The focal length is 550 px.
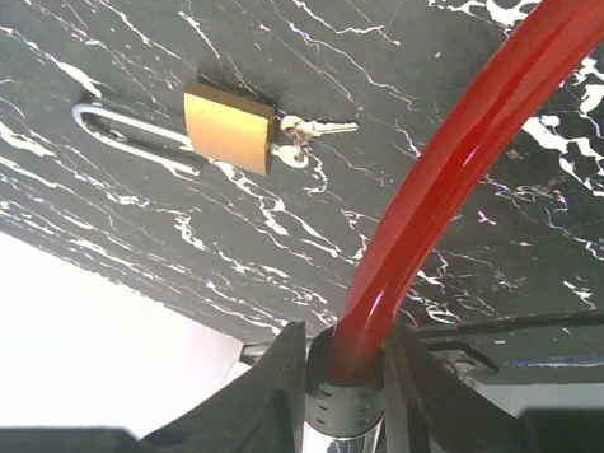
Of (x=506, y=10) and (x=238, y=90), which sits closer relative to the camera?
(x=506, y=10)

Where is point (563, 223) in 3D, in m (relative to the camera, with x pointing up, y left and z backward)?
(0.002, -0.149, -0.300)

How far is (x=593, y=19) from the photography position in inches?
3.25

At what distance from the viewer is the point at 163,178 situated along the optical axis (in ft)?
1.334

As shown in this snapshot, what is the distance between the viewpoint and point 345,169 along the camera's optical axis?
12.80 inches

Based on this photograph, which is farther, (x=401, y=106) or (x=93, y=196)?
(x=93, y=196)

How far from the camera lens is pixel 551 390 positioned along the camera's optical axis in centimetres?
55.9

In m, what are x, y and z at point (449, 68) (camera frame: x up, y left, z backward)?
(0.067, -0.063, -0.233)

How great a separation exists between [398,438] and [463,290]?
32.5 centimetres

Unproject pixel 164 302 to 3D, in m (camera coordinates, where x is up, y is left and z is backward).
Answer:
(-0.095, 0.169, -0.701)

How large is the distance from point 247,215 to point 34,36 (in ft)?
0.568

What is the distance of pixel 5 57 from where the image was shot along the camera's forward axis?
0.335m

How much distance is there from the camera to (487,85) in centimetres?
9.5

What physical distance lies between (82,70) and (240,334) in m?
0.476

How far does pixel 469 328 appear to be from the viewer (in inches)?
18.97

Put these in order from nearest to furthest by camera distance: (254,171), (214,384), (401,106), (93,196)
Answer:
(401,106)
(254,171)
(93,196)
(214,384)

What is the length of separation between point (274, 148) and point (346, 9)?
0.099 meters

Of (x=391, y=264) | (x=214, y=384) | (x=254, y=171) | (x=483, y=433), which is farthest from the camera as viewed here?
(x=214, y=384)

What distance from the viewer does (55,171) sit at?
45.3cm

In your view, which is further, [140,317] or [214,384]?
[214,384]

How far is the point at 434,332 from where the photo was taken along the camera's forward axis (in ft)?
1.697

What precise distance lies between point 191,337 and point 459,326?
1.455 feet
